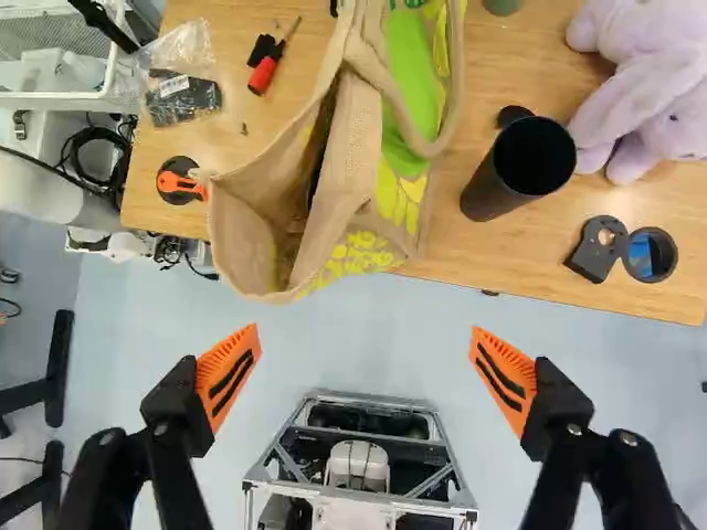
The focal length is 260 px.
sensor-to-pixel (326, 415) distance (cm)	97
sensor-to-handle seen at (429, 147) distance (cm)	34
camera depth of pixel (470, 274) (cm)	45
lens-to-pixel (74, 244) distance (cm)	69
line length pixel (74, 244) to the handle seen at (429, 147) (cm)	94
